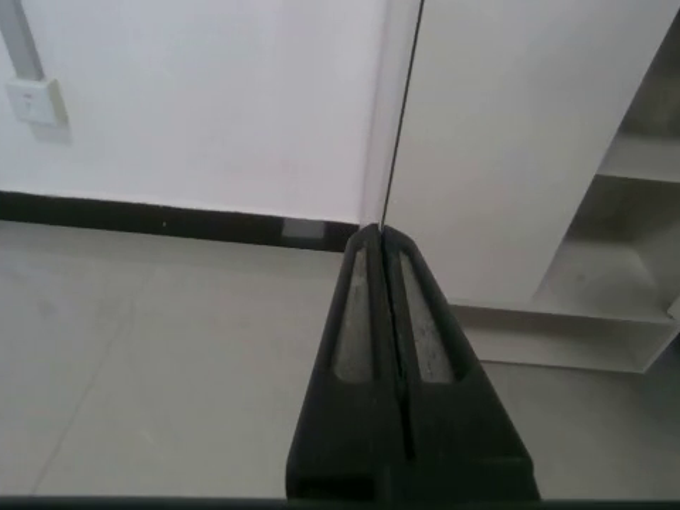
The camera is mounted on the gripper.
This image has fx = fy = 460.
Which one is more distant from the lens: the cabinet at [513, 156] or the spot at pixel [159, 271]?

The spot at pixel [159, 271] is deeper.

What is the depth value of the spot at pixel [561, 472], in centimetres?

Around 71.1 cm.

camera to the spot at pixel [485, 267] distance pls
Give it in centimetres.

Approximately 69.3 cm.

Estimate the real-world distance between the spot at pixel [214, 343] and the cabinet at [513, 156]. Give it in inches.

It's about 22.5 in.

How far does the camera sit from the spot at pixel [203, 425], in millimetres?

I'd estimate 701 mm.

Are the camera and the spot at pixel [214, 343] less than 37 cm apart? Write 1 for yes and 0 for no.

0

